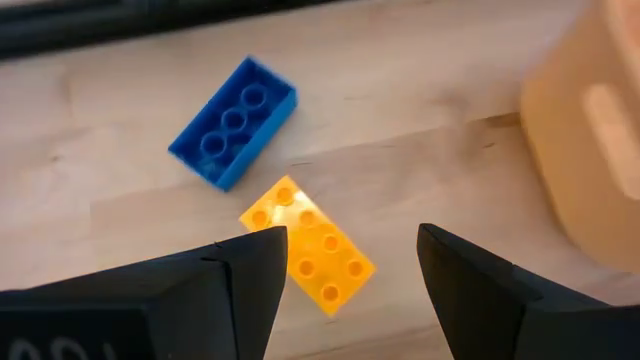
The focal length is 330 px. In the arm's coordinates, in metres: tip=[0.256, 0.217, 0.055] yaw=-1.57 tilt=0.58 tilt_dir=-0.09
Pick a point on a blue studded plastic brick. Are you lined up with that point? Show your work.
Blue studded plastic brick: pixel (233, 122)
Spot straight below the gripper: (339, 244)
Offset right in the image ≈ -0.055 m
Offset up in the image ≈ 0.063 m
Image right, in the arm's axes = (cos(yaw), sin(yaw)) = (cos(-1.57), sin(-1.57)) = (0.001, -1.000)
Image up, in the arm's axes = (-sin(yaw), cos(yaw)) = (1.000, 0.001)
Move = offset right * image right + offset up * image up = -0.055 * (0.001, -1.000) + 0.063 * (1.000, 0.001) = (0.063, 0.055) m
Goal = tip + move = (0.256, 0.217) + (0.063, 0.055) = (0.319, 0.272) m
Length of the move = sqrt(0.063^2 + 0.055^2) = 0.084 m
Lined up (within 0.02 m)? 0.084 >= 0.02, so no
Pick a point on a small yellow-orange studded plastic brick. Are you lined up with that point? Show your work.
Small yellow-orange studded plastic brick: pixel (309, 245)
Spot straight below the gripper: (339, 244)
Offset right in the image ≈ -0.014 m
Offset up in the image ≈ 0.000 m
Image right, in the arm's axes = (cos(yaw), sin(yaw)) = (cos(-1.57), sin(-1.57)) = (0.001, -1.000)
Image up, in the arm's axes = (-sin(yaw), cos(yaw)) = (1.000, 0.001)
Move = offset right * image right + offset up * image up = -0.014 * (0.001, -1.000) + 0.000 * (1.000, 0.001) = (0.000, 0.014) m
Goal = tip + move = (0.256, 0.217) + (0.000, 0.014) = (0.256, 0.231) m
Length of the move = sqrt(0.000^2 + 0.014^2) = 0.014 m
Lined up (within 0.02 m)? 0.014 < 0.02, so yes
